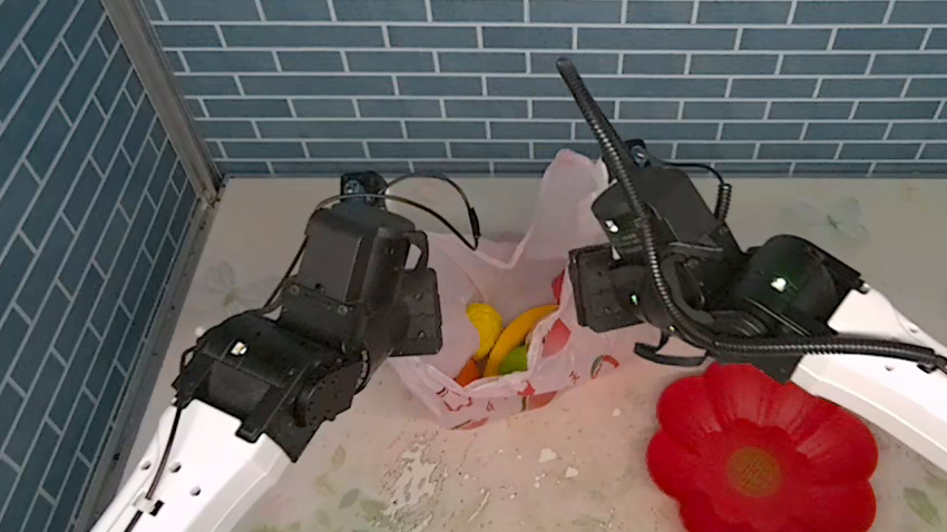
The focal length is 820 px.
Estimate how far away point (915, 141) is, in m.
1.23
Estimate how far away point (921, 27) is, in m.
1.07
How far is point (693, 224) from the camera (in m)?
0.54
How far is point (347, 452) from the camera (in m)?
0.95
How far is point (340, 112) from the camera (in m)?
1.18
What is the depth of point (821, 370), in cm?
48.5
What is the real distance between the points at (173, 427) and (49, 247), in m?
0.57
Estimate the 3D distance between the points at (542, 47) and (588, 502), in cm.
58.3
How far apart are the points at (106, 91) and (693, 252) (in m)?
0.84
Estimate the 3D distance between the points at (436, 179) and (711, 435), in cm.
50.8
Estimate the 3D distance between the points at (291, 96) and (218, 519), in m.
0.83
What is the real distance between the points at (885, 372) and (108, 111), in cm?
96.4
